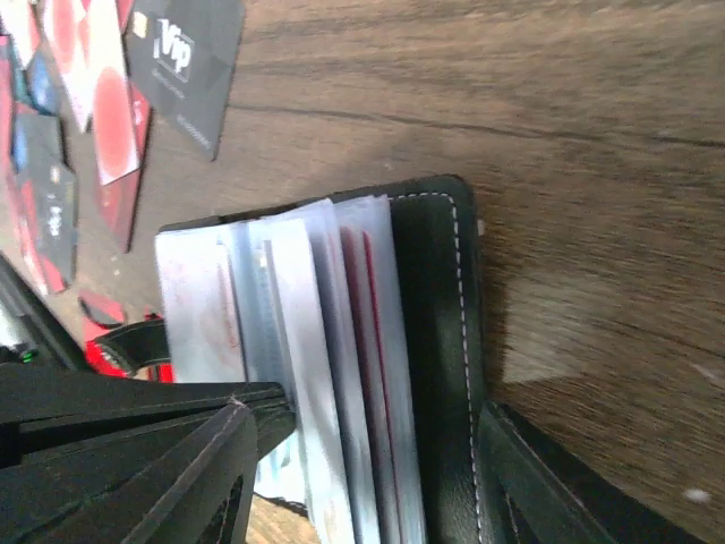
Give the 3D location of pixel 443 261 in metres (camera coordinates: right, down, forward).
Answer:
(0.018, -0.002, 0.094)

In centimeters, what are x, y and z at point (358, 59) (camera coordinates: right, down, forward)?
(0.0, -5.3, 10.9)

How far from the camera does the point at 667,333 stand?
72 millimetres

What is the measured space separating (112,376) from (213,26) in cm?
11.8

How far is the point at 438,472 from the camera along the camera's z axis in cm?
10.5

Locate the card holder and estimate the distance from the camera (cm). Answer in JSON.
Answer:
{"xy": [436, 340], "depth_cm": 9.9}

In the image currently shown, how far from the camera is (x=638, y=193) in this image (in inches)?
2.85

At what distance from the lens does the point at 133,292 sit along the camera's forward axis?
23.9cm

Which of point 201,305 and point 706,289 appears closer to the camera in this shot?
point 706,289

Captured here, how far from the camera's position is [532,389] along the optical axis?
0.295ft

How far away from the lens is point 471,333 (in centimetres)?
9.3

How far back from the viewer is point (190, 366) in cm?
17.8

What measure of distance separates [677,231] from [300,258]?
0.074m

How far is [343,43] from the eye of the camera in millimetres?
112

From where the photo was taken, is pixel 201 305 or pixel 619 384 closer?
pixel 619 384

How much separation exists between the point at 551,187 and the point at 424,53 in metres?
0.041

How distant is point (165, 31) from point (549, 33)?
0.155 metres

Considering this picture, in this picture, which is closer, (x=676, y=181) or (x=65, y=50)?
(x=676, y=181)
